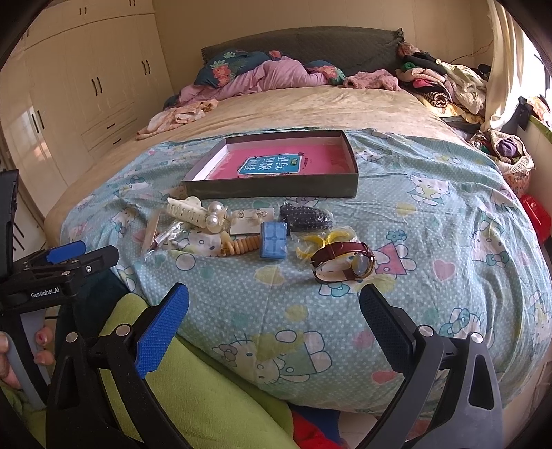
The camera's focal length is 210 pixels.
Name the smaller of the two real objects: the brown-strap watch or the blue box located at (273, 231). blue box
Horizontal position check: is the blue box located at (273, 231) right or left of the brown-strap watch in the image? left
